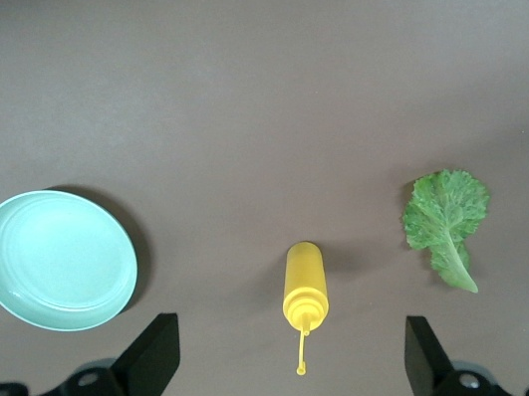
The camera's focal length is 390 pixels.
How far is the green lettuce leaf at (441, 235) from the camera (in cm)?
52.9
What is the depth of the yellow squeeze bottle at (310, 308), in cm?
40.7
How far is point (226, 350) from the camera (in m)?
0.567
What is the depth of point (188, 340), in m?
0.561
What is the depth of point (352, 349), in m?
0.575
